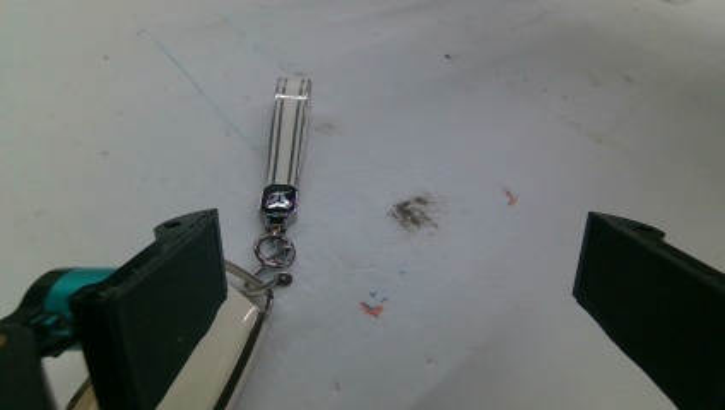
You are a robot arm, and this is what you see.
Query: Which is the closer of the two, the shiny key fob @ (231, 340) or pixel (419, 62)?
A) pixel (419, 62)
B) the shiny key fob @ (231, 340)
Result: B
